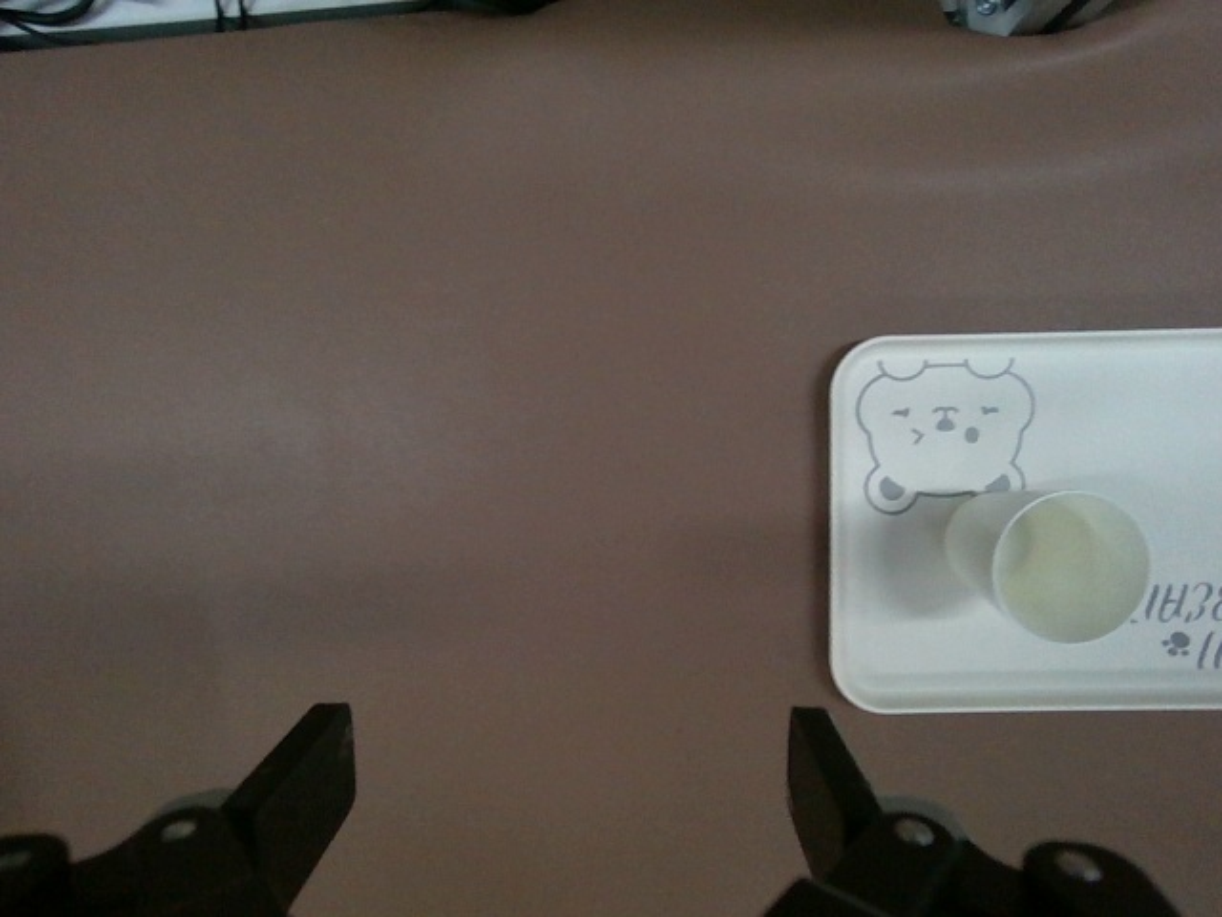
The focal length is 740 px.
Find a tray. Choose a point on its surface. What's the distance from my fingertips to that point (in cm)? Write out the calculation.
Where the fingertips would meet: pixel (570, 746), depth ~ 16.4 cm
Tray: pixel (944, 419), depth ~ 43.1 cm
Ahead = object depth - fingertip depth = 43.1 - 16.4 = 26.7 cm
Right of the fingertips ~ 20.1 cm
Down from the fingertips ~ -9.0 cm
Distance = sqrt(ahead**2 + right**2 + down**2) = sqrt(26.7**2 + 20.1**2 + (-9.0)**2) = 34.6 cm
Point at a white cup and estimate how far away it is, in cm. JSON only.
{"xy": [1058, 558], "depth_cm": 42.3}
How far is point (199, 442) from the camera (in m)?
0.451
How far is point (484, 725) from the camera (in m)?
0.457
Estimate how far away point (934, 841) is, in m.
0.102
